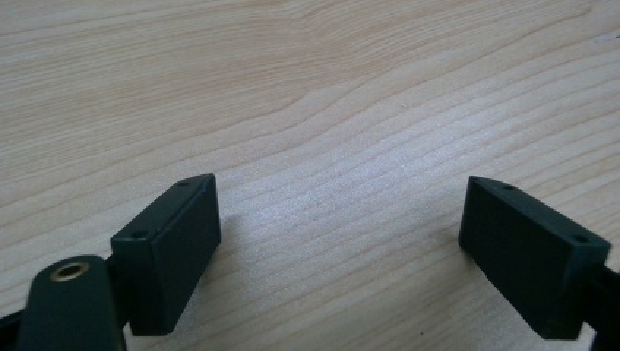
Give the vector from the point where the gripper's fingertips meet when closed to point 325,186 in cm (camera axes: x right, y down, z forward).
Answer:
(-0.4, -0.3, 0.6)

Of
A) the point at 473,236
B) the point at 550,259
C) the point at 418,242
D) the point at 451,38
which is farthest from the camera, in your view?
the point at 451,38

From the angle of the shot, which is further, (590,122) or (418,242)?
(590,122)

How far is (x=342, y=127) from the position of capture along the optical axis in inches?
5.13

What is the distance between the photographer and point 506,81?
14.2 cm

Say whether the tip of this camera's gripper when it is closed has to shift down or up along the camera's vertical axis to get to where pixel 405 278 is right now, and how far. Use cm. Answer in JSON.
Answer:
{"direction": "down", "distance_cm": 2.7}

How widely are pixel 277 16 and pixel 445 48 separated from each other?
84mm

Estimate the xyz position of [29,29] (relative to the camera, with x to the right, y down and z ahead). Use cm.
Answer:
(-13.6, -7.1, 15.4)

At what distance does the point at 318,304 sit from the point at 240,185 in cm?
5.1

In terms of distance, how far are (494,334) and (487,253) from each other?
0.111 ft

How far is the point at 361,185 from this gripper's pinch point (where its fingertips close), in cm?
1.2

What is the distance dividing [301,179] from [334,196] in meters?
0.014

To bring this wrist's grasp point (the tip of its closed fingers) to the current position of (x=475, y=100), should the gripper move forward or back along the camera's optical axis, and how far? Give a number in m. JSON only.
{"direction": "forward", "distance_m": 0.024}

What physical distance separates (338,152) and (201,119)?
0.192 ft

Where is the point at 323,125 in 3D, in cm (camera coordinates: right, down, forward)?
(0.6, -2.1, 13.1)

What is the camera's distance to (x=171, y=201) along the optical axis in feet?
0.246

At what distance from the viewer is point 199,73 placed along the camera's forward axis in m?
0.142

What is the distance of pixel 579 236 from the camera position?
62 millimetres

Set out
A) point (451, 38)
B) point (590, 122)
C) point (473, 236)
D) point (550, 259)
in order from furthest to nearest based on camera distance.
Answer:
point (451, 38)
point (590, 122)
point (473, 236)
point (550, 259)

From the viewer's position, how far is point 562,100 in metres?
0.138

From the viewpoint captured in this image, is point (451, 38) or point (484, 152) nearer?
point (484, 152)

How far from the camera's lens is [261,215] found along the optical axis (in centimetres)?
11.4

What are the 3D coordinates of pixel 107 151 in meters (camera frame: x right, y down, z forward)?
(-0.080, -0.010, 0.125)

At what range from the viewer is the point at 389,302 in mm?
102

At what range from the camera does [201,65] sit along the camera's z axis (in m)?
0.145

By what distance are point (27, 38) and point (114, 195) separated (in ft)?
0.336

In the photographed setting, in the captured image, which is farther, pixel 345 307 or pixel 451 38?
pixel 451 38
